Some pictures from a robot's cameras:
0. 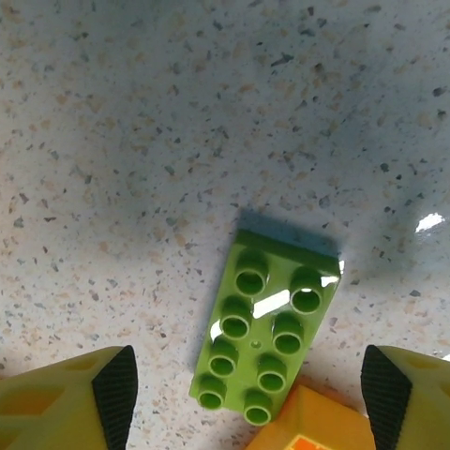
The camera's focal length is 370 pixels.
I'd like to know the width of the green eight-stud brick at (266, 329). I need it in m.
about 0.031 m

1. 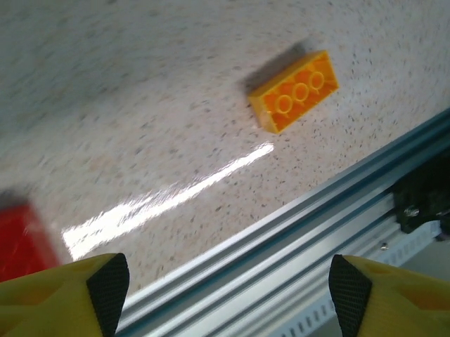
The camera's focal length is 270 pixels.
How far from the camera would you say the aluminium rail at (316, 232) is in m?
about 0.274 m

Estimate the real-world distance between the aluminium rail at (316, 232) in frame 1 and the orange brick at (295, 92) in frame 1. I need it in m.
about 0.149 m

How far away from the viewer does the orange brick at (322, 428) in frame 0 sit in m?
about 0.112 m

